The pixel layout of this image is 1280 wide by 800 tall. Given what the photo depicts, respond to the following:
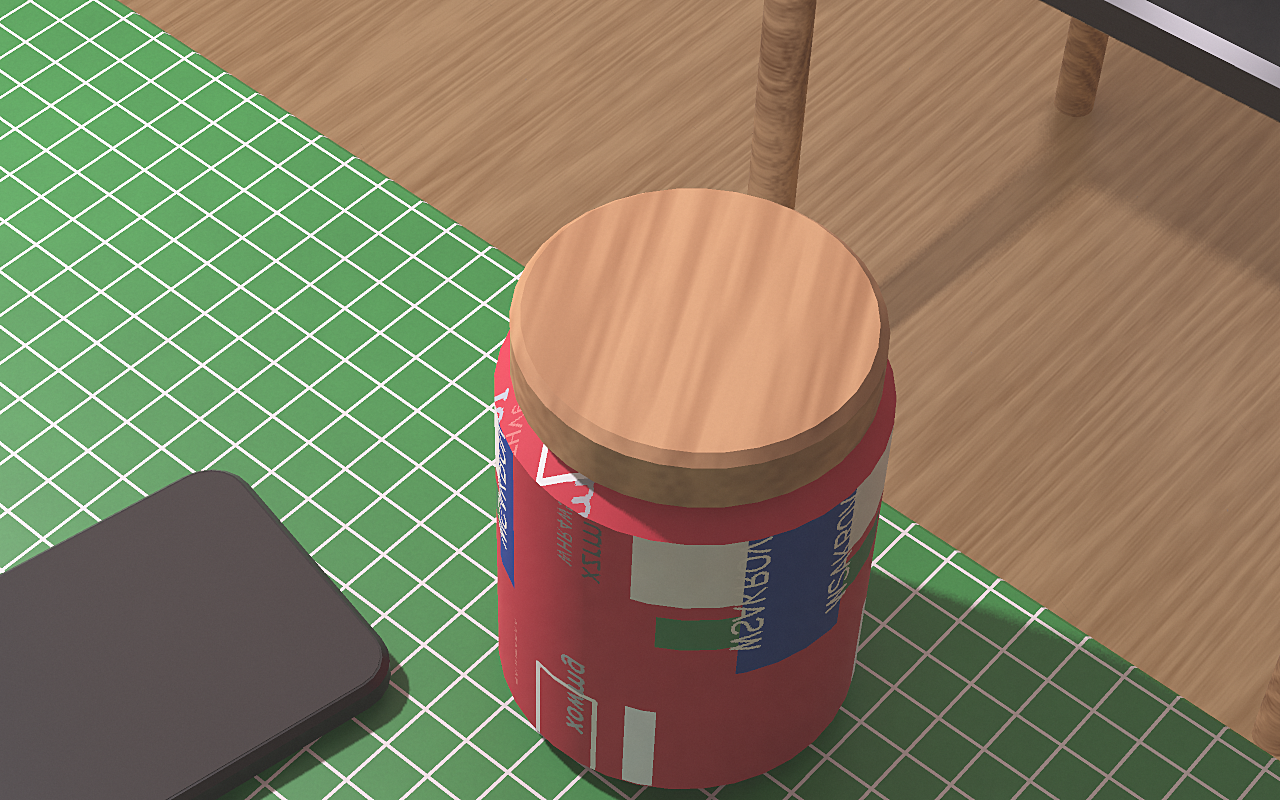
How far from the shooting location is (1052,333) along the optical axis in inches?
66.56

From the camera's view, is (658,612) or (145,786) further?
(145,786)

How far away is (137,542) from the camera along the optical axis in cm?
56.2

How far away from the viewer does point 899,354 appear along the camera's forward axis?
1.674m

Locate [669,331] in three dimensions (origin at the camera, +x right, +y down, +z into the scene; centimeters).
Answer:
(0.5, -1.3, 47.3)

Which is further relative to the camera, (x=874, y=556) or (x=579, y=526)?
(x=874, y=556)

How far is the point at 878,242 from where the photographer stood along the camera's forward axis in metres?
1.741

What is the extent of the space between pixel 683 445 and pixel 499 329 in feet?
0.554

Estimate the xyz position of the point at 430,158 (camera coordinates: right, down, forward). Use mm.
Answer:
(-144, -166, 1781)

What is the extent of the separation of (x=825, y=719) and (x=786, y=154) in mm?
940

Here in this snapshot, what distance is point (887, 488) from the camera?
1600mm

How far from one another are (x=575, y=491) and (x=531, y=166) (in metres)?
1.322

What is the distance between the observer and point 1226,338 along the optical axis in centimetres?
169.3

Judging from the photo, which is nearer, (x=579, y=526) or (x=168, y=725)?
(x=579, y=526)

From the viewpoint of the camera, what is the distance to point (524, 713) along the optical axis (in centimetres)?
53.8

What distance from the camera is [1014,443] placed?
64.08 inches

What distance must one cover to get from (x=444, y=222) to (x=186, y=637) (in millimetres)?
142
